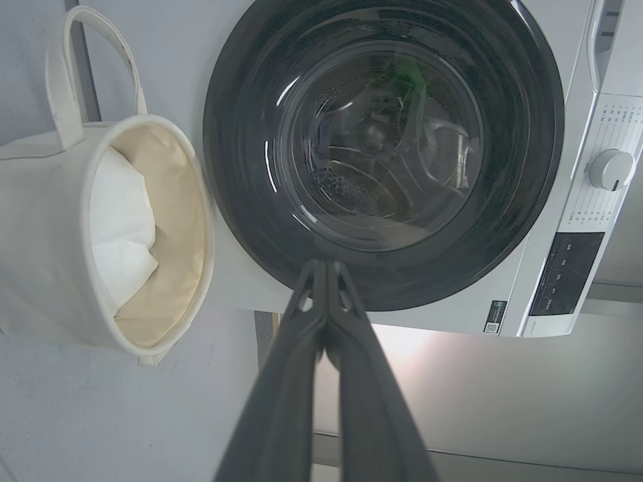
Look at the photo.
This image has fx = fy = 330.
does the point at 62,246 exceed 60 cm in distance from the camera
no
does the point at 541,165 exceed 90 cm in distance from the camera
no
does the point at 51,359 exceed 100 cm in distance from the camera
no
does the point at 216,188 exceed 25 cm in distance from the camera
yes
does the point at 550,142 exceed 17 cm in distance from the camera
yes
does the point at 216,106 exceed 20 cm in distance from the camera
yes
